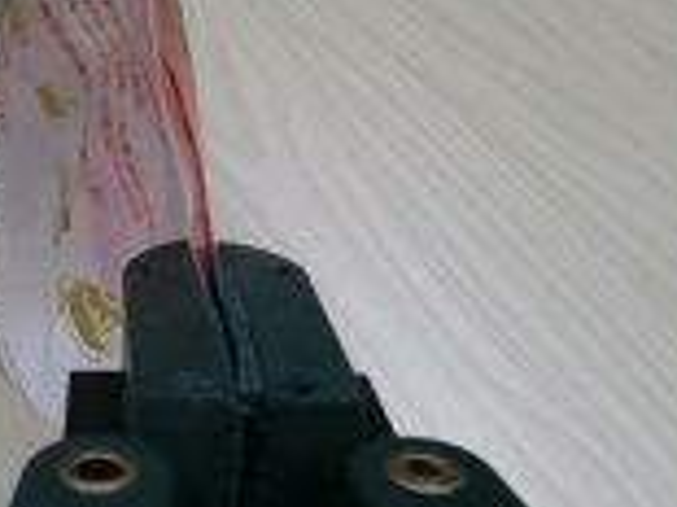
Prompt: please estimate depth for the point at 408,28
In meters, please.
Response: Around 0.407 meters

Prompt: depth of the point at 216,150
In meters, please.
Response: Around 0.350 meters

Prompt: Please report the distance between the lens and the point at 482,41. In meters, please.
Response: Around 0.408 meters

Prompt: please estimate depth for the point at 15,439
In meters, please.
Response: Around 0.269 meters

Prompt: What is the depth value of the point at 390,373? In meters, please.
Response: Around 0.307 meters

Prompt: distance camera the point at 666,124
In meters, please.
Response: Around 0.395 meters

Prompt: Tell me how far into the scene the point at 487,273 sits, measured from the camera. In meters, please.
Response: Around 0.337 meters

